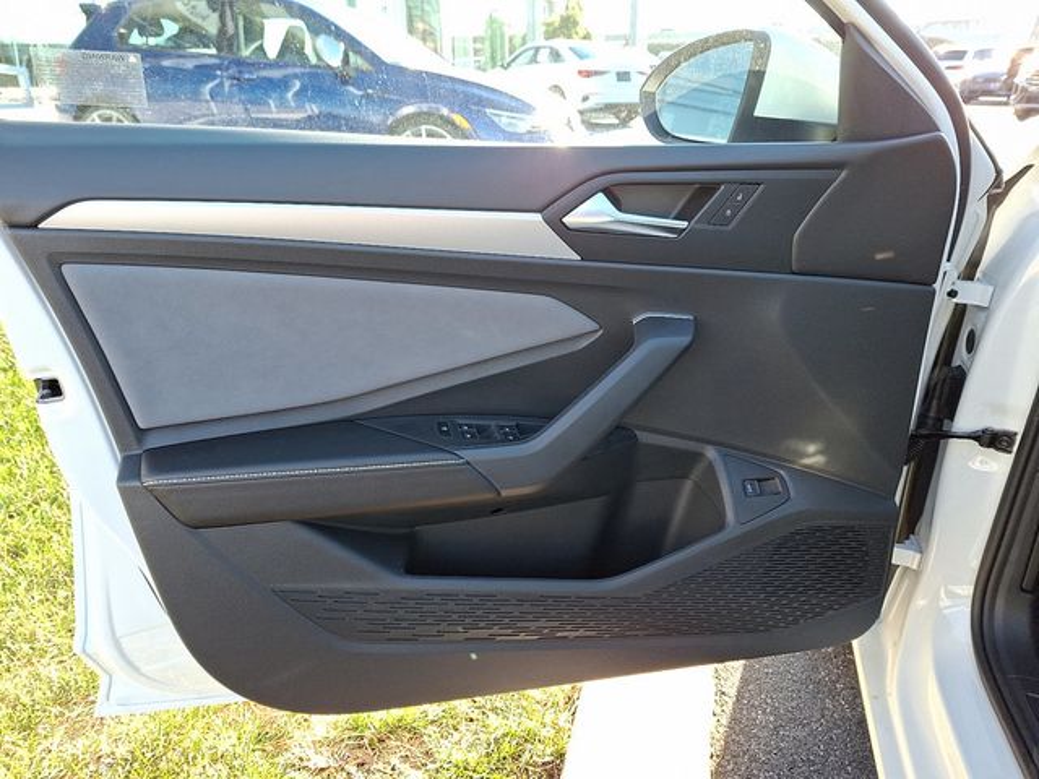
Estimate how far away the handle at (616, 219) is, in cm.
73.5
